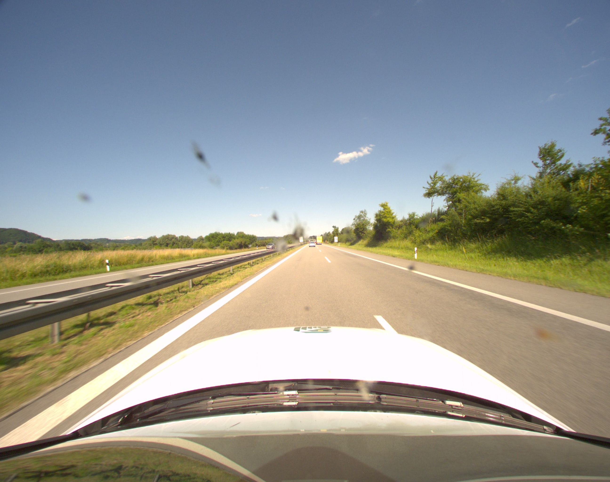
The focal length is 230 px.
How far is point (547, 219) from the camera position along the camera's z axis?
11.3m

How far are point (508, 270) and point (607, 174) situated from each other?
15.6 feet

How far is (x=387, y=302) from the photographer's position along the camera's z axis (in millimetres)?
5578

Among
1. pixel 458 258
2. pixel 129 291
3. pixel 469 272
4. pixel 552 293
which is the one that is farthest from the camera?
pixel 458 258

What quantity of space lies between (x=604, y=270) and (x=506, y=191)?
757 cm

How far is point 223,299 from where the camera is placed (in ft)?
20.2

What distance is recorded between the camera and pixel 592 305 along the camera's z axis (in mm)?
5004

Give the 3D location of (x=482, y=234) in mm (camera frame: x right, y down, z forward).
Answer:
(12401, -385, 16354)

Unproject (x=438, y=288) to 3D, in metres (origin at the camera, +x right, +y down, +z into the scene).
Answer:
(3.94, 1.48, 6.97)

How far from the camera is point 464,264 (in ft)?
40.8

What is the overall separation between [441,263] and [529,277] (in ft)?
16.9

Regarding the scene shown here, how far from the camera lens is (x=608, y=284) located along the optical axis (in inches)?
262

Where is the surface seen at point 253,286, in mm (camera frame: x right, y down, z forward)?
(-1947, 1610, 8002)

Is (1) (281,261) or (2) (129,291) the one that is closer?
(2) (129,291)

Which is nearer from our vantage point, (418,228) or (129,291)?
(129,291)

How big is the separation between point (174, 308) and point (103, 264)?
929 inches

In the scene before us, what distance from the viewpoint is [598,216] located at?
32.1ft

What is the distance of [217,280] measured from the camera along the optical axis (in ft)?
29.5

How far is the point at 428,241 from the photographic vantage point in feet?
77.0

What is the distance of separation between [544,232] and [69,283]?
24.3 meters

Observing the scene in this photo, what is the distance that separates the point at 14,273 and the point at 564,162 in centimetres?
3876

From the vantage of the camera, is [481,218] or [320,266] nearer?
[320,266]

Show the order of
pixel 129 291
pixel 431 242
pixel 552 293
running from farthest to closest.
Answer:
1. pixel 431 242
2. pixel 552 293
3. pixel 129 291
